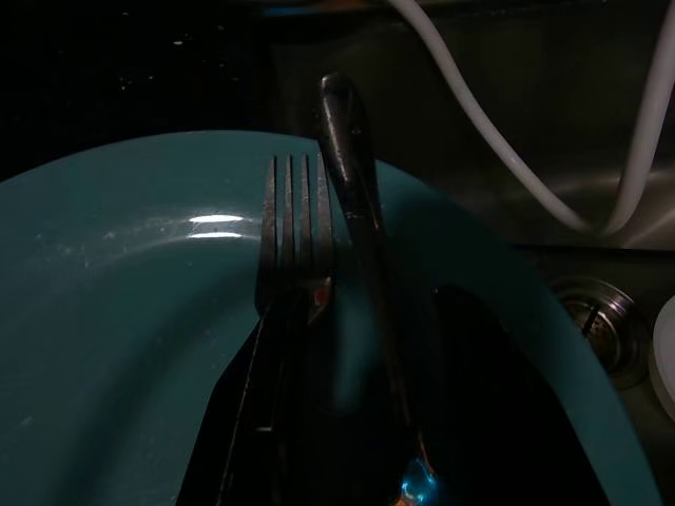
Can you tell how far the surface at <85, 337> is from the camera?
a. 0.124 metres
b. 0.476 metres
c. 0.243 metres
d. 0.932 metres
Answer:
a
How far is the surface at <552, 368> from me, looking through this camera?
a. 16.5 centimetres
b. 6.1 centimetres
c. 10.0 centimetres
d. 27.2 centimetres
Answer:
c
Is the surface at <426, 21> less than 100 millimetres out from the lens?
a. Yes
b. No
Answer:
b
